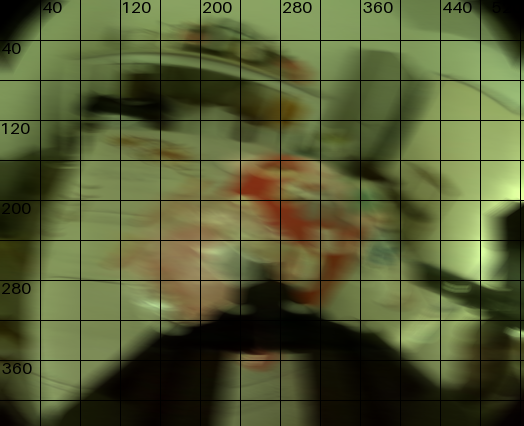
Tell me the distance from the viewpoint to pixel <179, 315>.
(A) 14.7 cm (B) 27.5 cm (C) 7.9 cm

(A) 14.7 cm

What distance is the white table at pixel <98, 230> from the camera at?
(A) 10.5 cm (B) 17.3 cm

(B) 17.3 cm

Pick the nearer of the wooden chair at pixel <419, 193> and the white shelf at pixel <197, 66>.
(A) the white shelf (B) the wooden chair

(A) the white shelf

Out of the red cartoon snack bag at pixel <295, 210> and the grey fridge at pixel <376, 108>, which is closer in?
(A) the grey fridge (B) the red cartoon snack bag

(B) the red cartoon snack bag

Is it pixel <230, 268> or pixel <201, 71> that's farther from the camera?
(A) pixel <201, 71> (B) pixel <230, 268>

(A) pixel <201, 71>

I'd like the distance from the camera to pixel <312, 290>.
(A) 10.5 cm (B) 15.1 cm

(B) 15.1 cm

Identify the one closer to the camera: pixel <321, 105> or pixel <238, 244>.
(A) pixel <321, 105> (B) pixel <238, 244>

(B) pixel <238, 244>

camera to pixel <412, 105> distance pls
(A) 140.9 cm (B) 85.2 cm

(A) 140.9 cm

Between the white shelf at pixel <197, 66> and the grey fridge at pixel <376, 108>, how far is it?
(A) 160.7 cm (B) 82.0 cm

(A) 160.7 cm

